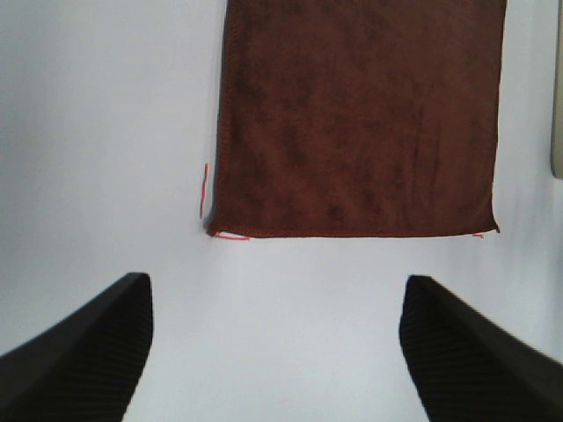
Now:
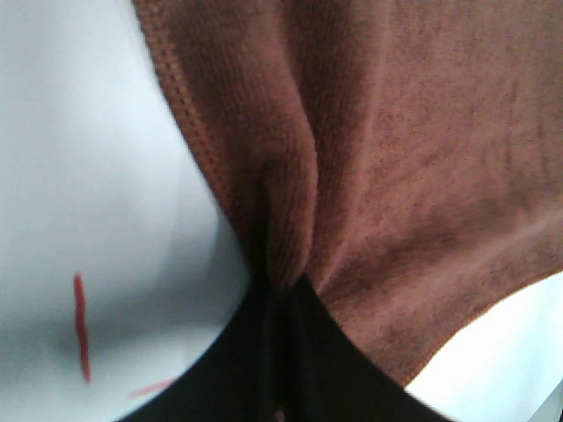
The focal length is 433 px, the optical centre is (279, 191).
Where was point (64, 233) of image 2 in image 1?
[211, 148]
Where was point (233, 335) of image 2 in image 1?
on the gripper
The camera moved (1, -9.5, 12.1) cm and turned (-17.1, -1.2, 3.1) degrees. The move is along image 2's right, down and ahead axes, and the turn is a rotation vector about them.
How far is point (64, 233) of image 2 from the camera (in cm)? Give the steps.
Same point in image 1: (211, 148)
Lens distortion: small
With the camera's turn undone = (211, 148) rotated by (17.1, 1.2, -3.1) degrees = (209, 14)
Disparity in y = 14 - 233 = -219 px
Pixels from centre = 14 - 191 = -177 px
Depth = (focal length * move down - pixels from centre * move ahead) / disparity = (433 * (-9.5) - (-177) * 12.1) / (-219) = (-4113.5 - (-2141.7)) / (-219) = -1971.8 / (-219) = 9.0 cm
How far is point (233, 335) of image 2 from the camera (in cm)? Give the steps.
Same point in image 1: it moves with the camera, so can't triangulate
Depth by eye ≈ 8.5 cm
